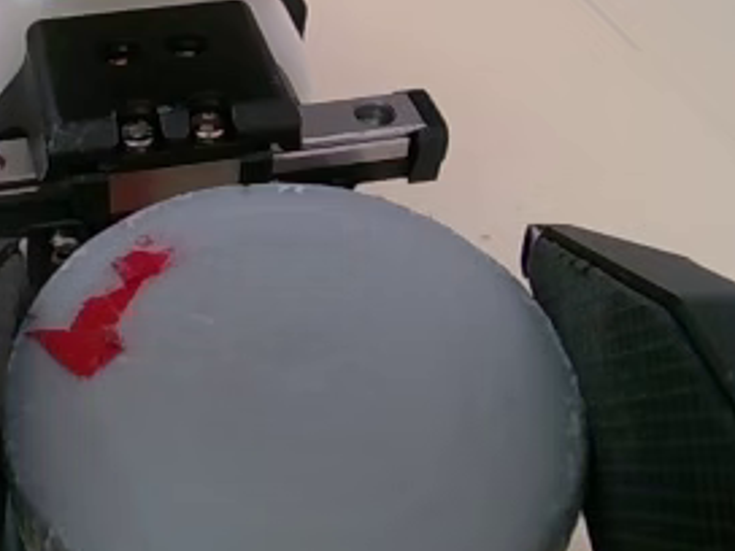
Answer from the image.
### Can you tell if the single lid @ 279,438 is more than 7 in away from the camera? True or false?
False.

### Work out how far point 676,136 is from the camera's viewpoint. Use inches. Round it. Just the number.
17

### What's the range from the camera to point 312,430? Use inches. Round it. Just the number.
3

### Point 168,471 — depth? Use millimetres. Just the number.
84

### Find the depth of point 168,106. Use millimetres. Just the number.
148

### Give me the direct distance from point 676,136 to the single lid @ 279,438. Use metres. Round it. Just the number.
0.37

